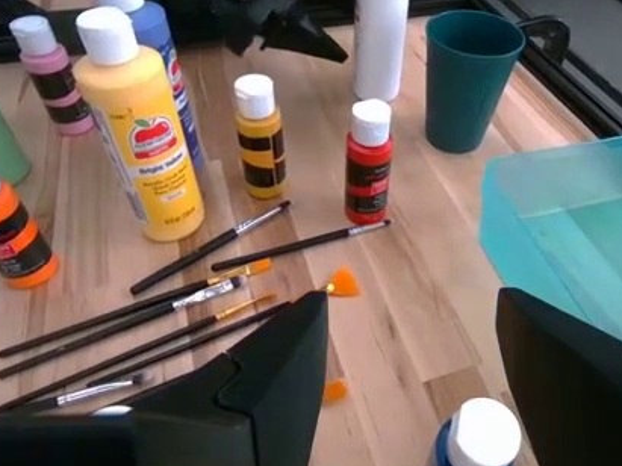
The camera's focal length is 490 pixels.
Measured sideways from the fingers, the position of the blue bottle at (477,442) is 2.9 centimeters right.
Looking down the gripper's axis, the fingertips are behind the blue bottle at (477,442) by 5.0 centimeters.
